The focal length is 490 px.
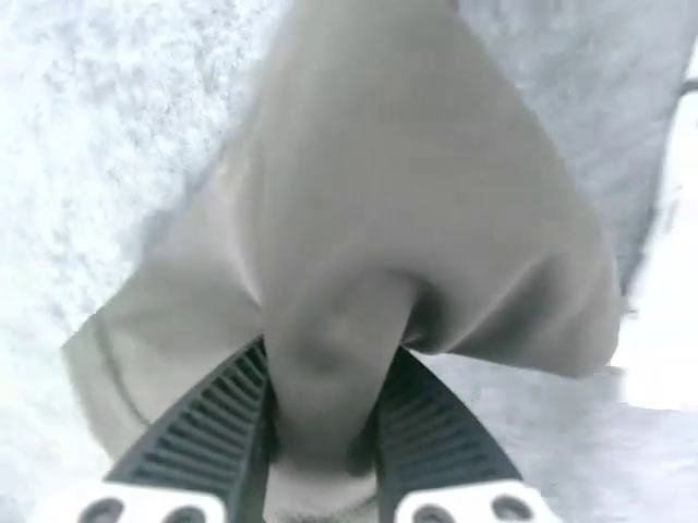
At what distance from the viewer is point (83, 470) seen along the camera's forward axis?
25.0cm

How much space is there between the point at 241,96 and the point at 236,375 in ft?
0.37

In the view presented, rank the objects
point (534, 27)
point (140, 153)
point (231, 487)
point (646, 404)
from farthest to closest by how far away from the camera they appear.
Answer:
1. point (646, 404)
2. point (140, 153)
3. point (534, 27)
4. point (231, 487)

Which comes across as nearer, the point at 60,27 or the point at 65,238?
the point at 60,27

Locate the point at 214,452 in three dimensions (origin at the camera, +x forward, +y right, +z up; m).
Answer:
(0.087, -0.026, -0.034)

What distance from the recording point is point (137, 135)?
7.38 inches

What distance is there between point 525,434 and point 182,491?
0.625 ft

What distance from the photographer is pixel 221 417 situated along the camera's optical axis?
9.5cm

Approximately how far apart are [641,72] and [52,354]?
267 mm

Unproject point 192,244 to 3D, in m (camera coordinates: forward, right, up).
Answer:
(0.188, -0.064, 0.007)

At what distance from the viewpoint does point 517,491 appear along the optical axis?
7.7cm

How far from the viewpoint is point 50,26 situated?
0.572 ft

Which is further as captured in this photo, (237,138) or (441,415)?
(237,138)

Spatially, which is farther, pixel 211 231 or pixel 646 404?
pixel 646 404

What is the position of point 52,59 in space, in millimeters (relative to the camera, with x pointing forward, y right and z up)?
(179, -112, 74)

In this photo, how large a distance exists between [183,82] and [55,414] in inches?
6.79

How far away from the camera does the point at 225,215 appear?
0.18 meters

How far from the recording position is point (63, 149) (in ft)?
0.63

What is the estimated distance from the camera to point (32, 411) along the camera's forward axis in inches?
9.38

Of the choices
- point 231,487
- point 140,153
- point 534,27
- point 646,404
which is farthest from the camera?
point 646,404

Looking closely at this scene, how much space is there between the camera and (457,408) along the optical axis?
10.0 centimetres

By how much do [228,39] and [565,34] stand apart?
11.6cm

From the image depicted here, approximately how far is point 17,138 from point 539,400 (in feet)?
0.79
